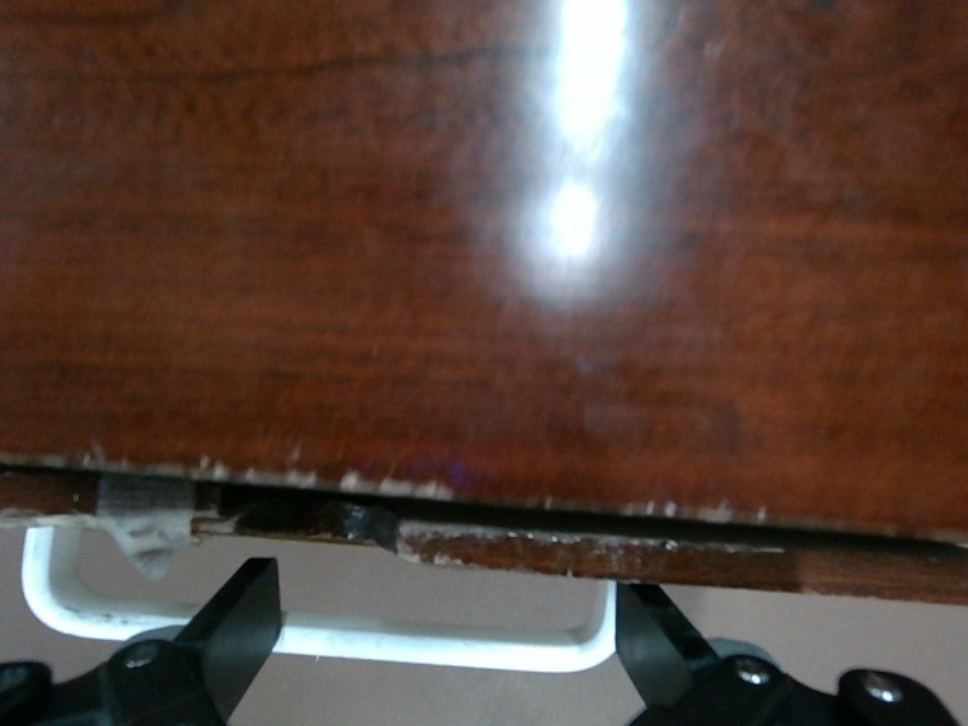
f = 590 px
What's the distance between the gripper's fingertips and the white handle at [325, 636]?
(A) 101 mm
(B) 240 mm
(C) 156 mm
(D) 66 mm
A
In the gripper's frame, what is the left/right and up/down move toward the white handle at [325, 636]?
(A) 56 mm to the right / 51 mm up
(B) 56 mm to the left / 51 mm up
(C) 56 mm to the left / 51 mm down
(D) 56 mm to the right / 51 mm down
C
